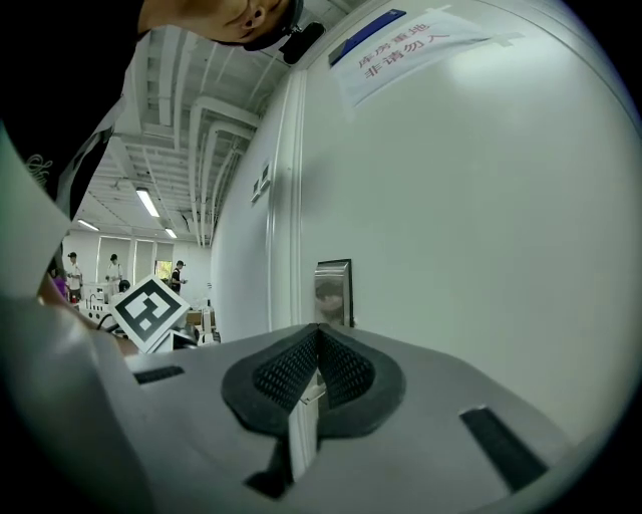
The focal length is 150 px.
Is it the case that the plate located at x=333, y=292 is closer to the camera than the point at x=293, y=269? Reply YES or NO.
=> YES
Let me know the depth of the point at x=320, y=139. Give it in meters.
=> 0.286 m
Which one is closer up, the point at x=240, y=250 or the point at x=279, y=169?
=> The point at x=279, y=169
